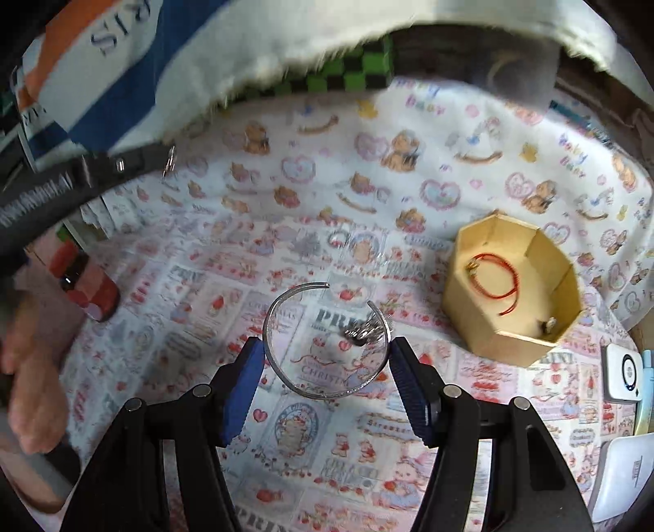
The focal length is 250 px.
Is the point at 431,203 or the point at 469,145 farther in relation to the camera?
the point at 431,203

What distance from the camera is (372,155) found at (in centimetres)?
18.9

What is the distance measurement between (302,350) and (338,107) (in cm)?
18.8

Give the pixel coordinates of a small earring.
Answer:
[550, 323]

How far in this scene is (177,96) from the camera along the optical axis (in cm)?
11.4

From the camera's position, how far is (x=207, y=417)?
6.3 cm

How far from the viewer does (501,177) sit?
160 mm

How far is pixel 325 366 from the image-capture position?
17.1 cm

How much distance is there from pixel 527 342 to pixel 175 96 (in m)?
0.284

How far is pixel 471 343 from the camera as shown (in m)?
0.156

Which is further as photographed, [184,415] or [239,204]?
[239,204]

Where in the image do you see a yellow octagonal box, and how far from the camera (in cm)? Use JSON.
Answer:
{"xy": [511, 323], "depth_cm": 16.2}

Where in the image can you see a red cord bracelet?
(497, 280)

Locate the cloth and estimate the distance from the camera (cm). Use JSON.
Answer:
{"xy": [286, 442], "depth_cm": 13.6}

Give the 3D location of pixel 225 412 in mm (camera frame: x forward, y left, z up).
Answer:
(66, 32, -43)

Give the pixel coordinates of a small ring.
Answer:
[341, 237]

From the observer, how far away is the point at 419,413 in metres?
0.071

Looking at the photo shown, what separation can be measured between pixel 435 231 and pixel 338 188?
104 millimetres

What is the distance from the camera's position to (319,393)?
157 millimetres

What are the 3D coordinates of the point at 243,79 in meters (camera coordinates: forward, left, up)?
(0.092, 0.042, 0.099)

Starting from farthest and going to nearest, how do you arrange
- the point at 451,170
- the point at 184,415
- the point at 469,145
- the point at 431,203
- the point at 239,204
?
the point at 239,204, the point at 431,203, the point at 451,170, the point at 469,145, the point at 184,415

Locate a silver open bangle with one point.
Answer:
[325,340]

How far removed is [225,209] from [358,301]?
0.714 ft
